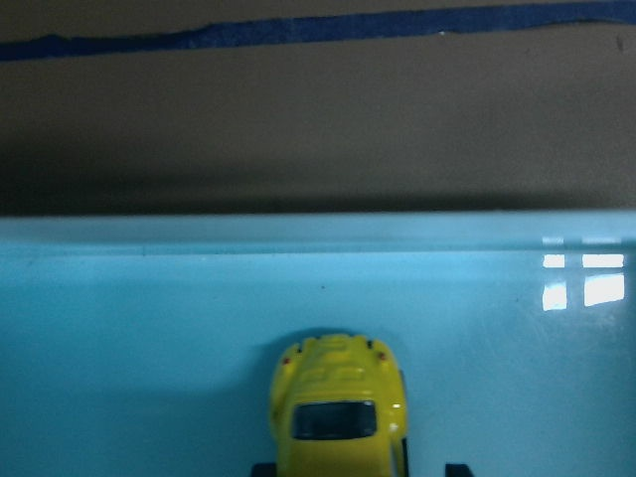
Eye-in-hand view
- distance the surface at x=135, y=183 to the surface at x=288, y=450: 115 millimeters
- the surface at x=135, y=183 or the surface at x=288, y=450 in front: the surface at x=288, y=450
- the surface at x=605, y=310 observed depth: 172 millimeters
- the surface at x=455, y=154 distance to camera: 176 millimeters
